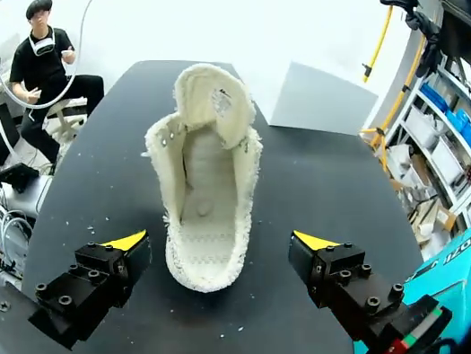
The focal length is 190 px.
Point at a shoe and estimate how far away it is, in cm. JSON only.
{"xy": [181, 142], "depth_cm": 21.3}
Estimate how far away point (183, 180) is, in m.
0.223
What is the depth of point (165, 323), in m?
0.126
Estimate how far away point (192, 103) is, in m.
0.191
